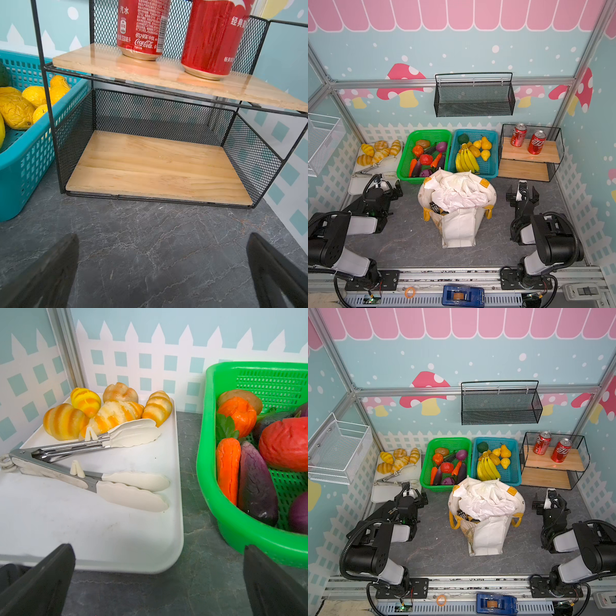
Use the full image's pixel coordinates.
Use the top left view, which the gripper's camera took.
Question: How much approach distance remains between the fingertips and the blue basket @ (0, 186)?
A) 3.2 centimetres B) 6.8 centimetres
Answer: B

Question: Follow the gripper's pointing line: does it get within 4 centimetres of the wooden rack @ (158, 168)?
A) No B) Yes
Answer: A

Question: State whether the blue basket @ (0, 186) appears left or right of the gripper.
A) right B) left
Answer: B

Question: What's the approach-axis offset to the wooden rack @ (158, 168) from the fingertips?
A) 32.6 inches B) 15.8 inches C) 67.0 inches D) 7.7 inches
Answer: D

